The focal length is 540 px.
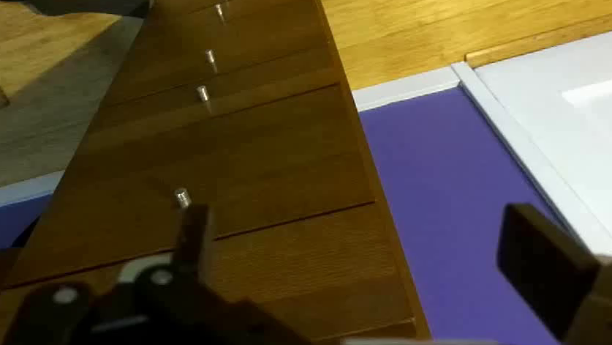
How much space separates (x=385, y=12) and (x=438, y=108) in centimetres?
28.0

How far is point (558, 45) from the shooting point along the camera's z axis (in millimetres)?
1460

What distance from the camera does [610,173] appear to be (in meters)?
1.04

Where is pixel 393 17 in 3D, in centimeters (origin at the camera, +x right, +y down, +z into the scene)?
(21.8, -39.3, 137.8)

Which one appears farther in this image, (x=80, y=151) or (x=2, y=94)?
(x=2, y=94)

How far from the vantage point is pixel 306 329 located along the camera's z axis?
0.37 m

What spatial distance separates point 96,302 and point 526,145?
3.724ft

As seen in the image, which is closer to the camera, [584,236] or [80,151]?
[80,151]

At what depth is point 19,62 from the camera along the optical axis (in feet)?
4.41

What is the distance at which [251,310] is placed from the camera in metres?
0.10

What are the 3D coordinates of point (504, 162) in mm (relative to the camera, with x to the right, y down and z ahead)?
(386, -19, 1094)

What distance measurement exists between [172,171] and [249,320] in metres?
0.51

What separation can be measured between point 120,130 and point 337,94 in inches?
11.86

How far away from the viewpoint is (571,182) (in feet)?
3.40

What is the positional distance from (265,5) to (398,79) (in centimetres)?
57.0

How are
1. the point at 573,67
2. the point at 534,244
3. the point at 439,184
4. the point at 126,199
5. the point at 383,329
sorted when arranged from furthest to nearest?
the point at 573,67
the point at 439,184
the point at 126,199
the point at 383,329
the point at 534,244

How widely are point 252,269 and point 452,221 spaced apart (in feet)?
2.08

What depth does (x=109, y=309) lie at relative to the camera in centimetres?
10.9

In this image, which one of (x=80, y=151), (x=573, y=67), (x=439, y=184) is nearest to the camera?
(x=80, y=151)

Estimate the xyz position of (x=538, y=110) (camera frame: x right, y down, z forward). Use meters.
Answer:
(0.515, -0.139, 1.250)

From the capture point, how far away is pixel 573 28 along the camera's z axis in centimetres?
143.7

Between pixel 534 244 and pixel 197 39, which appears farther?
pixel 197 39

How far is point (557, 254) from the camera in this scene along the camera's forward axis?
0.14m
